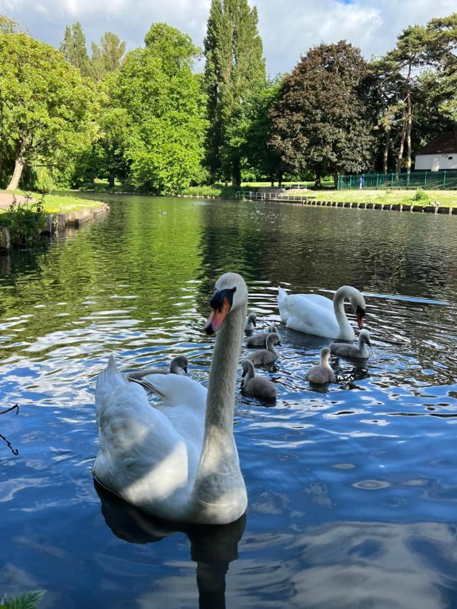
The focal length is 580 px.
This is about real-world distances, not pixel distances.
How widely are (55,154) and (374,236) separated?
2336cm

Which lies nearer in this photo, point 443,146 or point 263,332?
point 263,332

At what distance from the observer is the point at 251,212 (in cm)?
3981

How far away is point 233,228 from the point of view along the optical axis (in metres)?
28.3

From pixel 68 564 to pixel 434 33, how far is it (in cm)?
6111

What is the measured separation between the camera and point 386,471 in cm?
479

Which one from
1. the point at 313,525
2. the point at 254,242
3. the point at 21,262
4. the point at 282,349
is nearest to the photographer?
the point at 313,525

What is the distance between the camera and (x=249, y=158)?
224ft

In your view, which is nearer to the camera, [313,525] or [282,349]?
[313,525]

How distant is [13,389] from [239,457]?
2810mm

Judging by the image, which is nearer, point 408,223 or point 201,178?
point 408,223

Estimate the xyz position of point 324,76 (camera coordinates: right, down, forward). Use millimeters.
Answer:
(9915, -23566, 59562)

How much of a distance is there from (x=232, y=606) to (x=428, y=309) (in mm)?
8727

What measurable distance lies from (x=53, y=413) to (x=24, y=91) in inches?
1272

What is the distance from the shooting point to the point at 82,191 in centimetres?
7050

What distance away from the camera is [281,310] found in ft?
32.9

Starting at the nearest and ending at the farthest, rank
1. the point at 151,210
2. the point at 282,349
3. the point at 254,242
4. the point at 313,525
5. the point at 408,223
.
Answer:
1. the point at 313,525
2. the point at 282,349
3. the point at 254,242
4. the point at 408,223
5. the point at 151,210

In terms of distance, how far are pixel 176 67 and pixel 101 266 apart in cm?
5714

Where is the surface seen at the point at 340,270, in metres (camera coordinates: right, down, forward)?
(3.10, -0.95, 16.02)

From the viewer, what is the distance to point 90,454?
16.3 feet

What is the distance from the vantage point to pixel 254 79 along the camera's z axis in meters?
71.8

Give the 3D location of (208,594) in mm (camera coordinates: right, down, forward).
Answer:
(-117, 1675, 3334)

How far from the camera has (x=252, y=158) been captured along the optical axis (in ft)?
223
